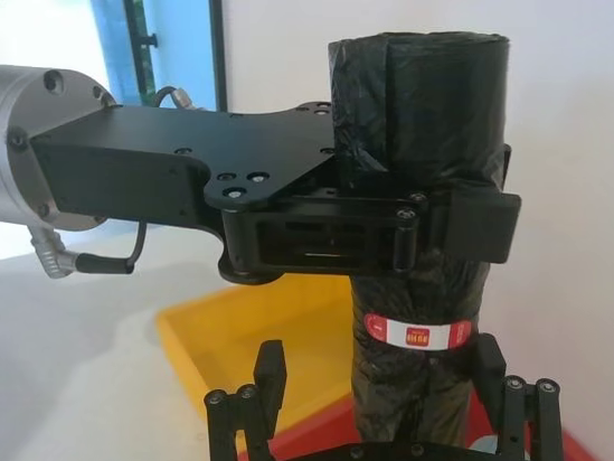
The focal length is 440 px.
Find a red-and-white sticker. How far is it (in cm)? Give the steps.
Location: (394, 332)
Opposite edges: (367, 329), (467, 337)
Span in pixels = sqrt((467 - 367)**2 + (337 - 329)**2) = 100 px
Actual span ~ 3.4 cm
Distance from the camera = focal length * actual span / span in pixels = 440 * 3.4 / 100 = 15.0 cm
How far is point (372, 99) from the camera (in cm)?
10.6
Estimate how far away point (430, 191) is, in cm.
11.5
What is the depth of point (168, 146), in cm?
13.1
